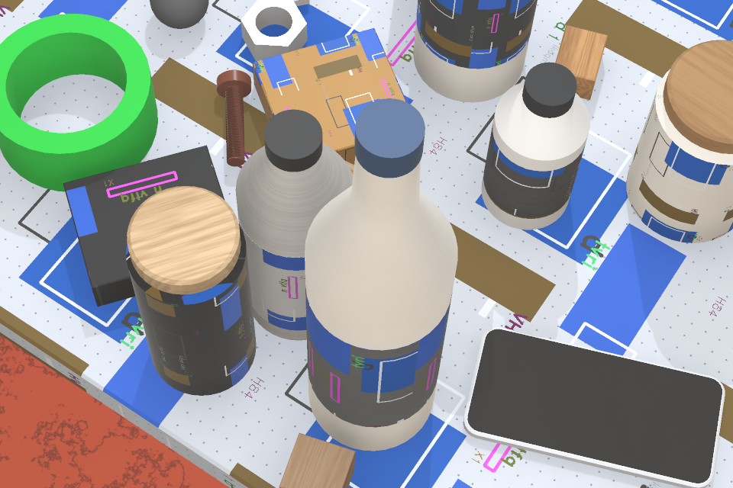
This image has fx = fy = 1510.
The camera is separated from the bottle at [285, 215] by 31.5 in.
Relative to the camera, the jar at [192, 289] sits at a depth of 30.6 in.
A straight line from pixel [185, 15] to the jar at [192, 289] would be 11.3 in long.
